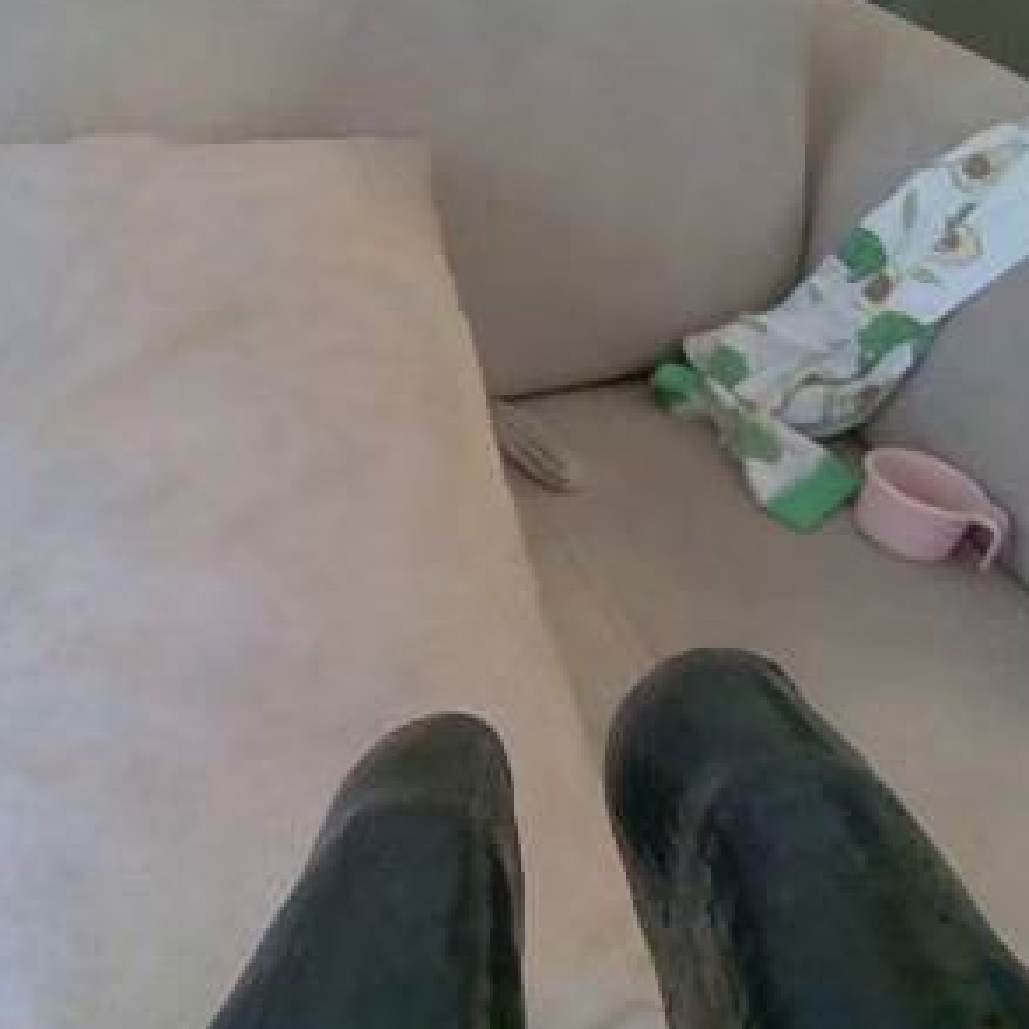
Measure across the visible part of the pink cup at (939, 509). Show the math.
True size ≈ 9.1 cm
Endpoints: (862, 494), (1009, 524)
Apparent size = √((1009 − 862)² + (524 − 494)²) = 150 px
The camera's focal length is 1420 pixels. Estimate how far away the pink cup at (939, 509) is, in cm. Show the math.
Depth = focal length × true size ÷ apparent size = 1420 × 9.1 ÷ 150 = 86.1 cm
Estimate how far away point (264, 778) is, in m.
0.534
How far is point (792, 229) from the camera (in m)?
0.993
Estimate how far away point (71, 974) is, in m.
0.500
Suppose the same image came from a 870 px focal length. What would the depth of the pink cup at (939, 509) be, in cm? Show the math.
Depth = focal length × true size ÷ apparent size = 870 × 9.1 ÷ 150 = 52.8 cm
